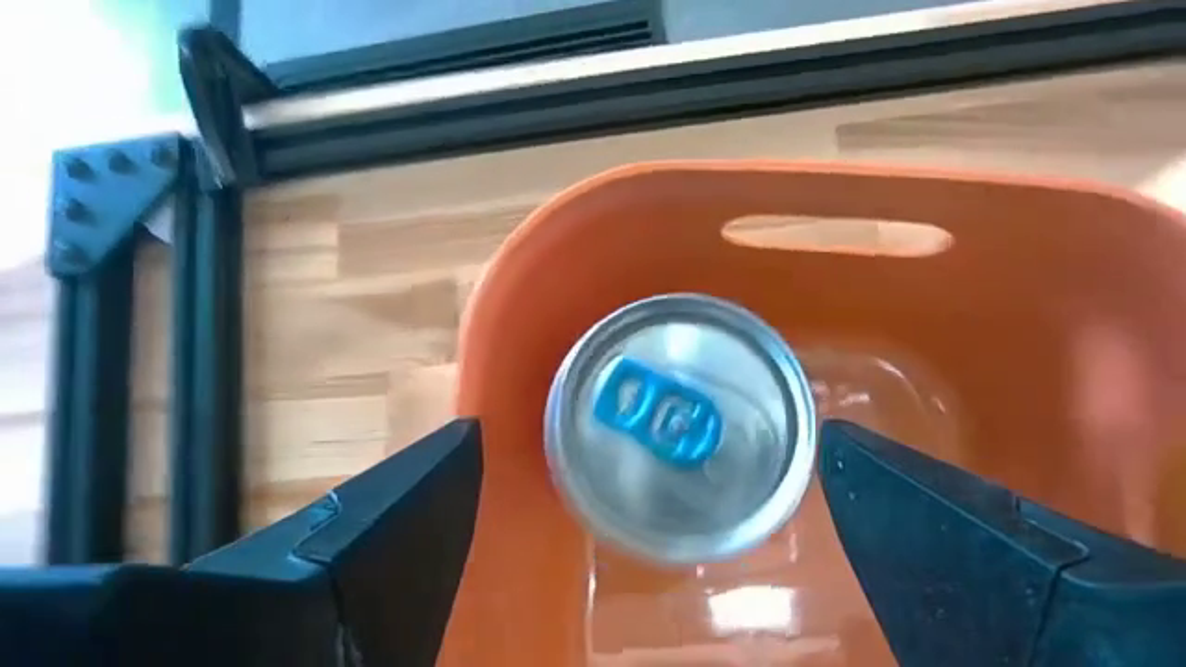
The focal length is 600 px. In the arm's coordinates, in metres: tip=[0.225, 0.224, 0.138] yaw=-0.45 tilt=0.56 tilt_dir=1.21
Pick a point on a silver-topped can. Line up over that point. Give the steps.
Silver-topped can: pixel (677, 427)
Where the gripper would land: (652, 445)
Error right in the image ≈ 0.005 m
Error up in the image ≈ 0.004 m
Image right, in the arm's axes = (cos(yaw), sin(yaw)) = (cos(-0.45), sin(-0.45)) = (0.900, -0.435)
Image up, in the arm's axes = (-sin(yaw), cos(yaw)) = (0.435, 0.900)
Move = error right · image right + error up · image up = 0.005 · (0.900, -0.435) + 0.004 · (0.435, 0.900) = (0.006, 0.001) m
Target = tip + move = (0.225, 0.224) + (0.006, 0.001) = (0.231, 0.225) m
Length of the move = √(0.006² + 0.001²) = 0.006 m
Lined up to begin with (within 0.02 m)? 0.006 < 0.02, so yes
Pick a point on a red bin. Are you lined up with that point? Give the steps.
Red bin: pixel (1038, 241)
Where the gripper would land: (652, 445)
Error right in the image ≈ 0.112 m
Error up in the image ≈ 0.058 m
Image right, in the arm's axes = (cos(yaw), sin(yaw)) = (cos(-0.45), sin(-0.45)) = (0.900, -0.435)
Image up, in the arm's axes = (-sin(yaw), cos(yaw)) = (0.435, 0.900)
Move = error right · image right + error up · image up = 0.112 · (0.900, -0.435) + 0.058 · (0.435, 0.900) = (0.126, 0.003) m
Target = tip + move = (0.225, 0.224) + (0.126, 0.003) = (0.351, 0.227) m
Length of the move = √(0.126² + 0.003²) = 0.126 m
Lined up (within 0.02 m)? 0.126 ≥ 0.02, so no
